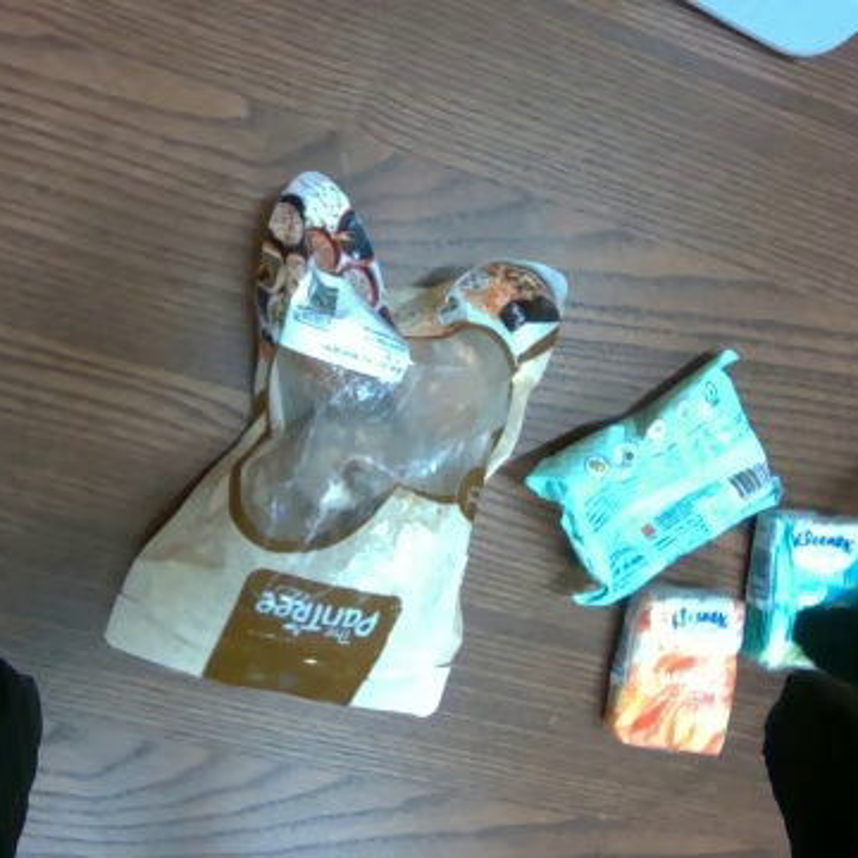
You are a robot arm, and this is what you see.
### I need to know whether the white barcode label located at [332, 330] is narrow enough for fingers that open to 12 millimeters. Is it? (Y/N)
N.

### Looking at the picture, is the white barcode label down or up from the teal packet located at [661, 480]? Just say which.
Up.

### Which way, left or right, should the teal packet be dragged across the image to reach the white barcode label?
Left.

